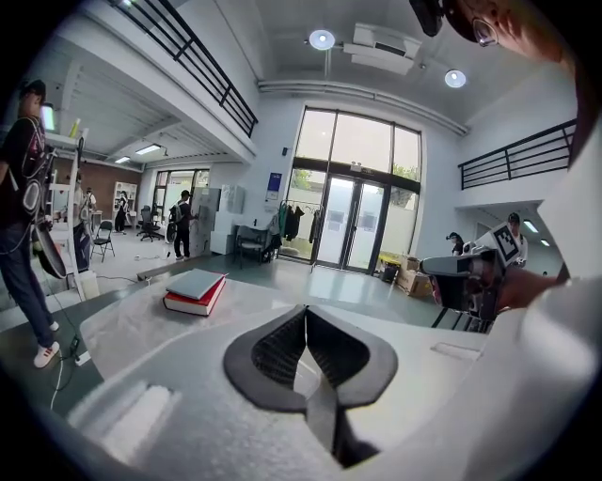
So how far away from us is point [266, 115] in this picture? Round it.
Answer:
10 feet
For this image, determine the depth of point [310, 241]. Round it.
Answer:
10 feet
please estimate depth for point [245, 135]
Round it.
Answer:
9 feet
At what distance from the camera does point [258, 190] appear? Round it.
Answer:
11 feet
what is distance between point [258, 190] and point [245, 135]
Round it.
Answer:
4 feet
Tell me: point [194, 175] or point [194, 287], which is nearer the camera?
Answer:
point [194, 287]
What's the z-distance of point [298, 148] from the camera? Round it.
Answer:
11 feet
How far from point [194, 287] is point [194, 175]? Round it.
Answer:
17 feet
